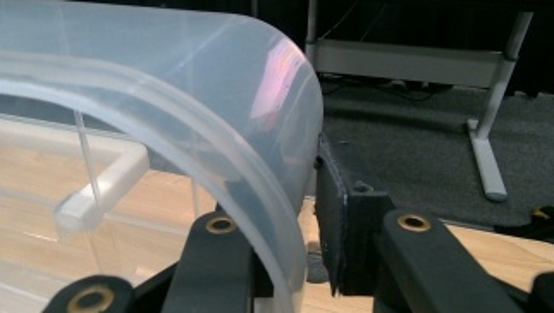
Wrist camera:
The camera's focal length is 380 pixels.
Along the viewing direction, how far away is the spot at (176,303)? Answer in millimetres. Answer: ~52 millimetres.
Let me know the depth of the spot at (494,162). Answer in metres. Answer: ~1.482 metres.
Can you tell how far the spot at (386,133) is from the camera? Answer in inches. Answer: ~67.2 inches.
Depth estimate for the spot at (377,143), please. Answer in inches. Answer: ~64.8 inches.
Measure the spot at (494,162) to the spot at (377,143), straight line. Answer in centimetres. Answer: ~45.0 centimetres.
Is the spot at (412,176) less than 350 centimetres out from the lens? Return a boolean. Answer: True
